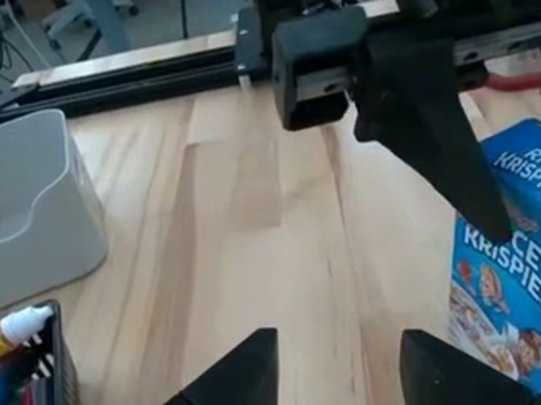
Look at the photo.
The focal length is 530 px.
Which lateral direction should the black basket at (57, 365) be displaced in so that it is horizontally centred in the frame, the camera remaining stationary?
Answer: right
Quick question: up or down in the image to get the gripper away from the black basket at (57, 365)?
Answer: up
